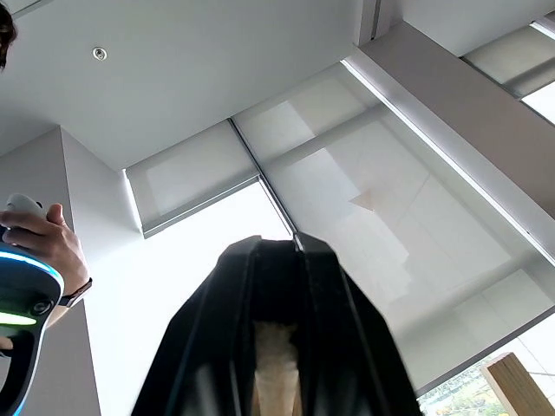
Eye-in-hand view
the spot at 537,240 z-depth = 1.430 m.
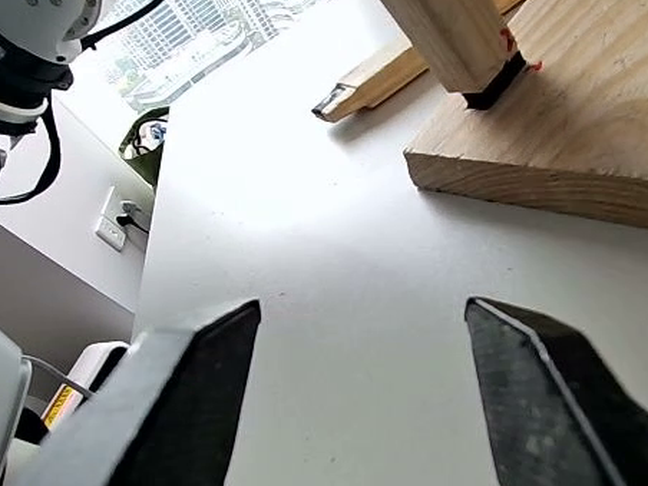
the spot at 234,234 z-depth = 0.300 m.
